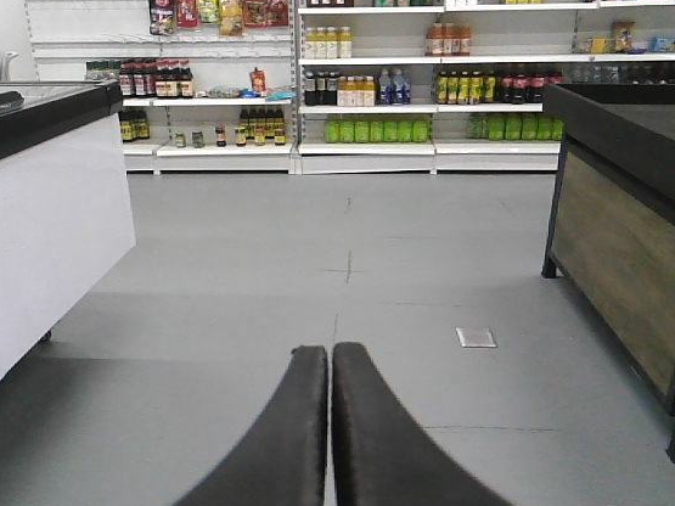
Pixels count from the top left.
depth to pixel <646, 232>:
1.61 m
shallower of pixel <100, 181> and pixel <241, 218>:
pixel <100, 181>
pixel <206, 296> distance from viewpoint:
2.31 m
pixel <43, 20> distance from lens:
4.04 m
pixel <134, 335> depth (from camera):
2.04 m
